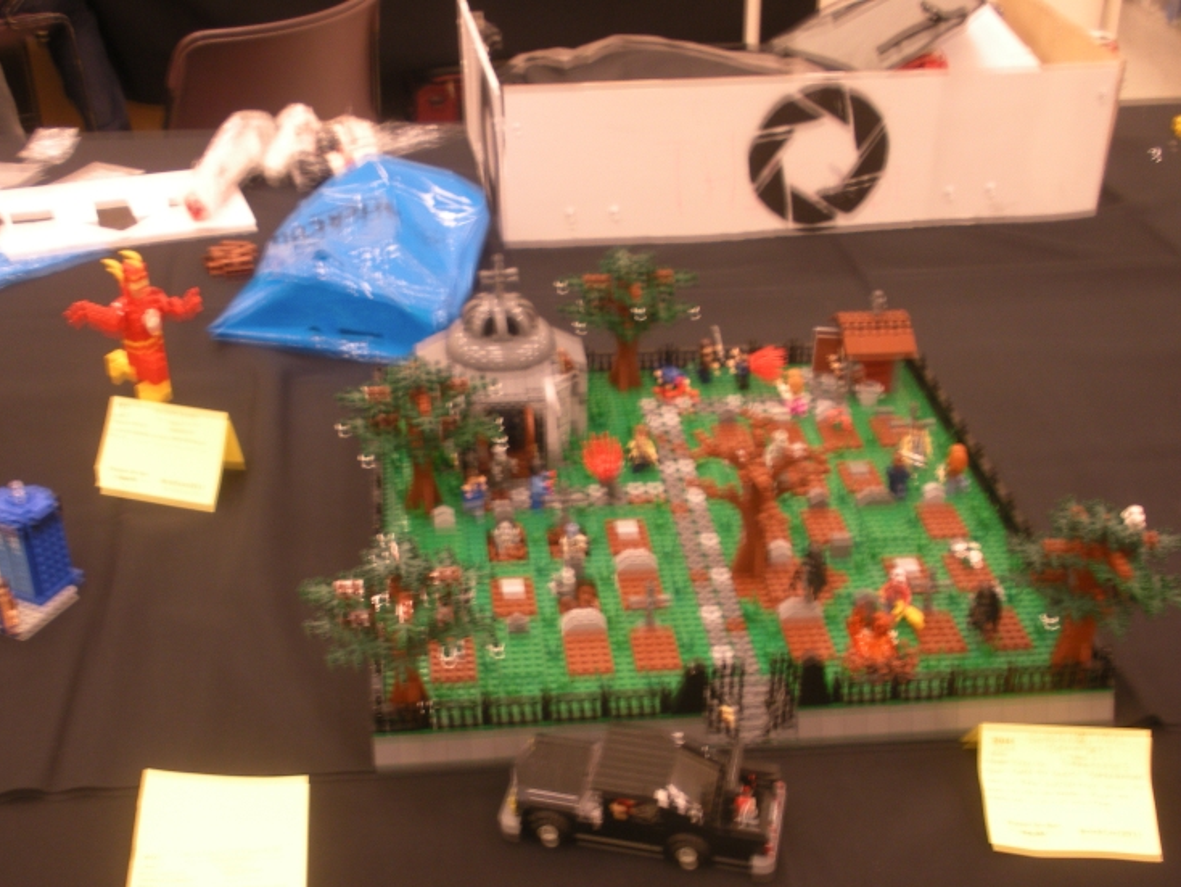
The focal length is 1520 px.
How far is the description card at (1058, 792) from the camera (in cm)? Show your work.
Edge pixels: (981, 791), (1153, 791)
Actual span ≈ 11.2 cm
Span in the image = 1153 − 981 = 172 px
Distance from the camera = focal length × actual span / span in the image = 1520 × 11.2 / 172 = 99.0 cm
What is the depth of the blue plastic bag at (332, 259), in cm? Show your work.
Edge pixels: (211, 332), (479, 188)
Actual span ≈ 33.3 cm
Span in the image = √((479 − 211)² + (332 − 188)²) = 304 px
Distance from the camera = focal length × actual span / span in the image = 1520 × 33.3 / 304 = 166.5 cm
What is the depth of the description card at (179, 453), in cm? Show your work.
Edge pixels: (100, 442), (244, 466)
Actual span ≈ 12.7 cm
Span in the image = √((244 − 100)² + (466 − 442)²) = 146 px
Distance from the camera = focal length × actual span / span in the image = 1520 × 12.7 / 146 = 132.2 cm
